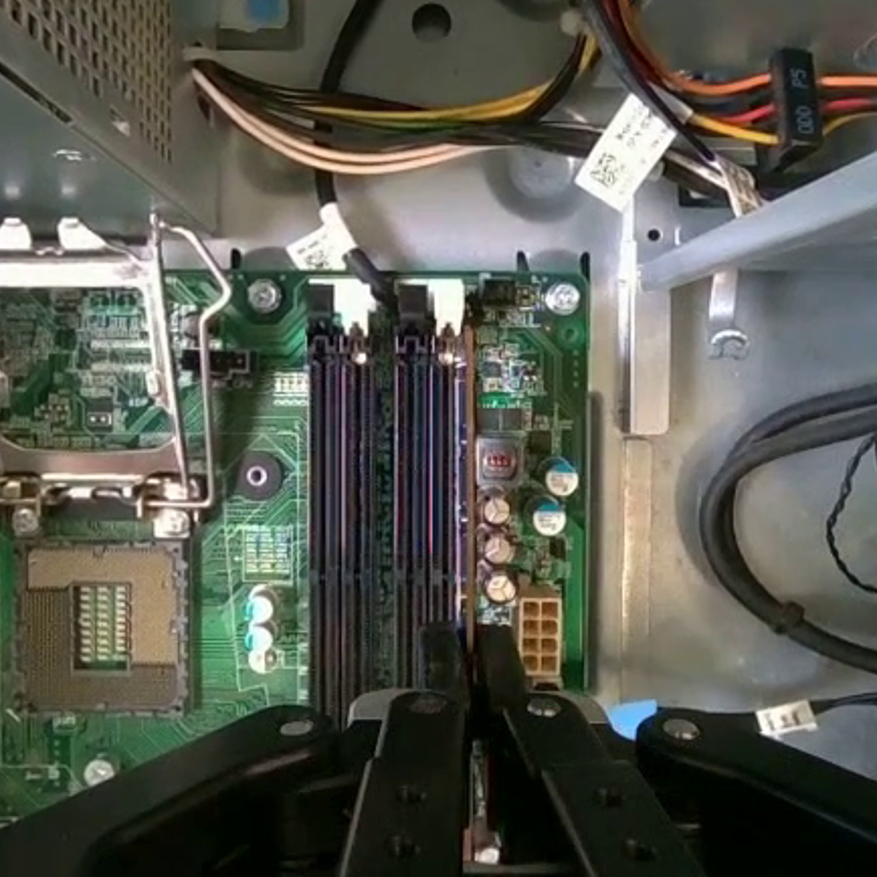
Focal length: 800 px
Give your best guess for how wide the square silver CPU socket is. I need it in m. Reply in plain English. -> Close to 0.04 meters.
Say the depth of the square silver CPU socket. I need it in m. Reply in plain English. -> That's 0.19 meters.
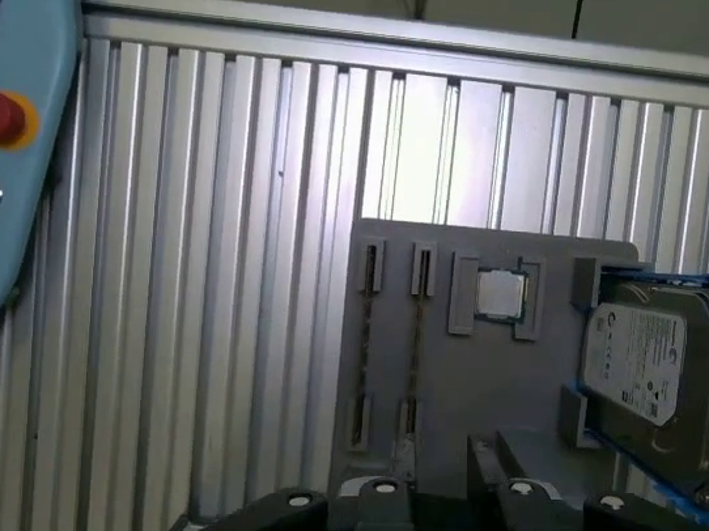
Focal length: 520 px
Give your best guess for how wide the processor chip is. I need it in m. Reply in plain English. -> Close to 0.03 meters.
Say the depth of the hard drive. I need it in m. Reply in plain English. -> That's 0.27 meters.
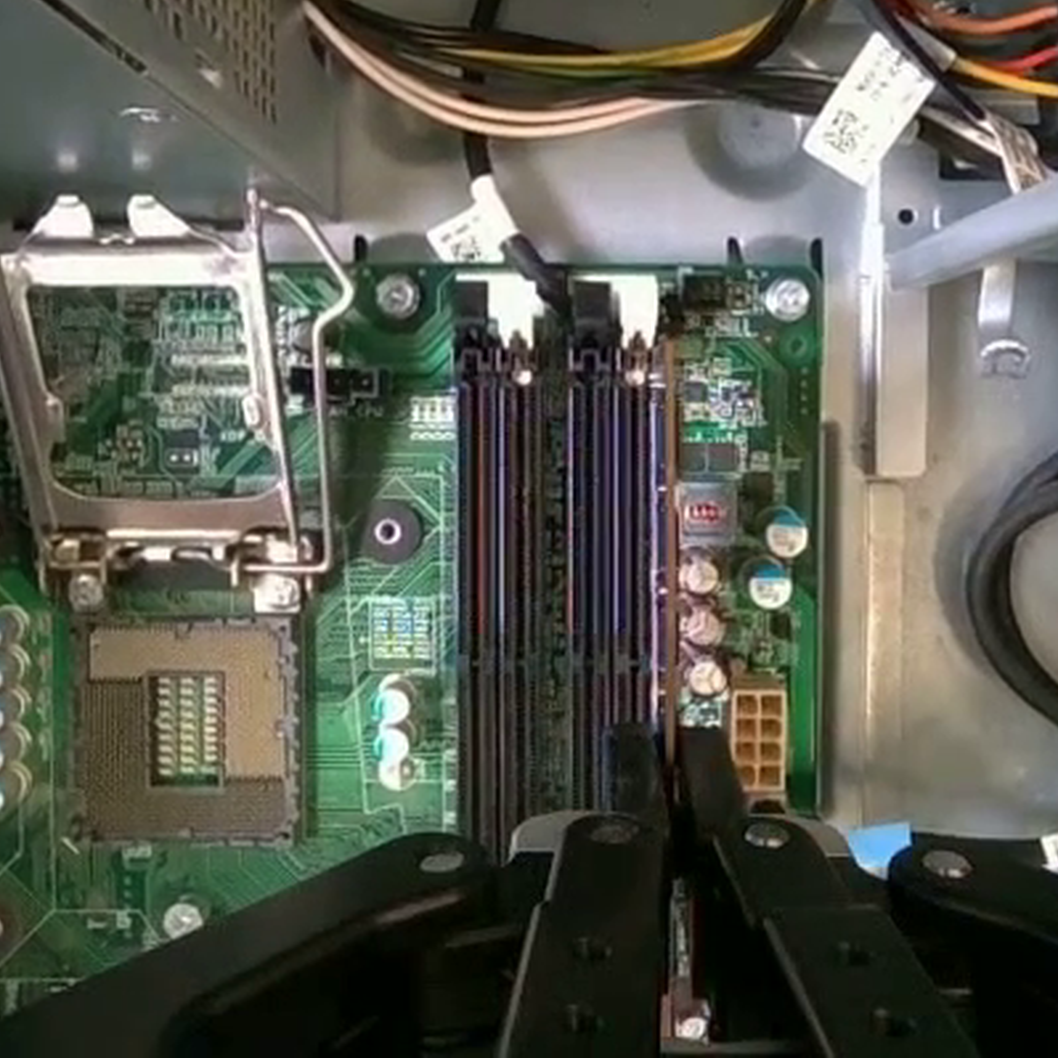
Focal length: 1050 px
Give your best guess for how wide the open CPU socket is. I need it in m. Reply in plain English. -> Close to 0.04 meters.
Say the depth of the ram. I need it in m. Reply in plain English. -> That's 0.19 meters.
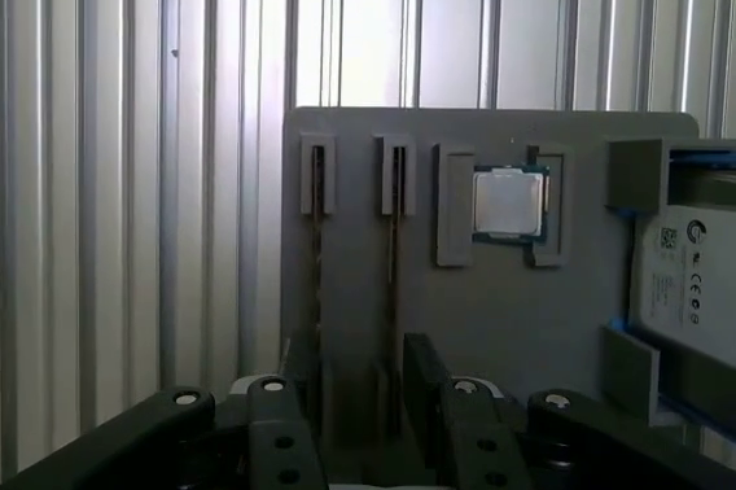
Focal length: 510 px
Give your best guess for how wide the silver processor chip is. I need it in m. Reply in plain English. -> Close to 0.03 meters.
Say the depth of the grey parts holder. I need it in m. Reply in plain English. -> That's 0.25 meters.
